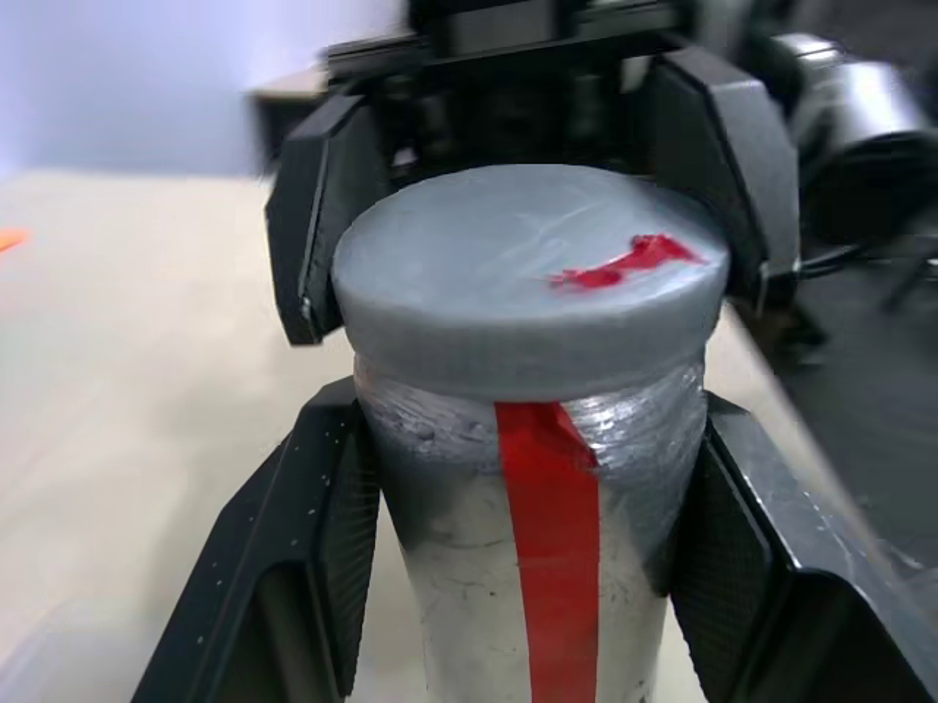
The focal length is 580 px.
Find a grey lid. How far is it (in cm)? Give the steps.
Pixel: (455, 303)
Edge pixels: (334, 283), (724, 283)
Size in pixels = 724 - 334 = 390 px
Physical size ≈ 4.3 cm
Distance from the camera = focal length · physical size / size in pixels = 580 · 4.3 / 390 = 6.4 cm
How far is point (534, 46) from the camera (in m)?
0.113
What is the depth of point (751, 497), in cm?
6.2
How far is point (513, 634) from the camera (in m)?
0.076
